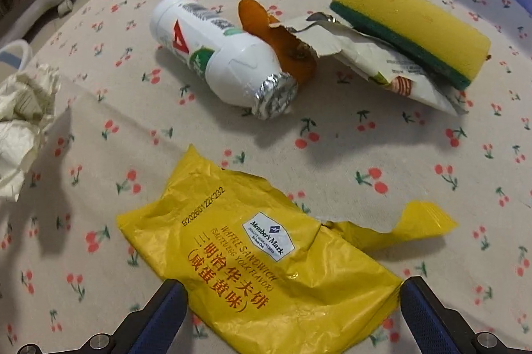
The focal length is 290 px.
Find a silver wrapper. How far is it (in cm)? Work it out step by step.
Position in the image: (276, 92)
Opposite edges: (257, 117), (290, 75)
Size in pixels = sqrt((290 - 257)^2 + (117 - 75)^2) = 53 px
Real size: about 2.5 cm
Depth = focal length * real size / size in pixels = 290 * 2.5 / 53 = 13.7 cm
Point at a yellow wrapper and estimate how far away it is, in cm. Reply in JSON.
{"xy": [274, 280], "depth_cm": 11.4}
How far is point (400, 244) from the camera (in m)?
0.133
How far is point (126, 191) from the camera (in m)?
0.136
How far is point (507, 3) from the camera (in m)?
0.188
